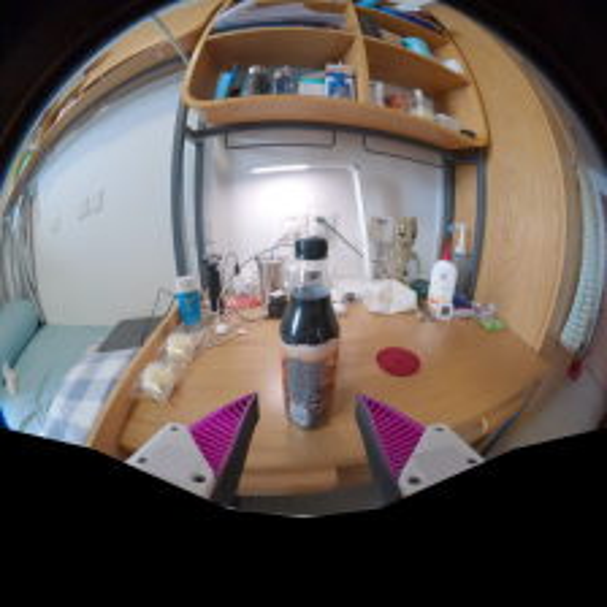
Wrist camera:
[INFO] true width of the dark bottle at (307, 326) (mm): 57
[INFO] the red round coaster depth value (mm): 418
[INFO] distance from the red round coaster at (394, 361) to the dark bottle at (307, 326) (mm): 269
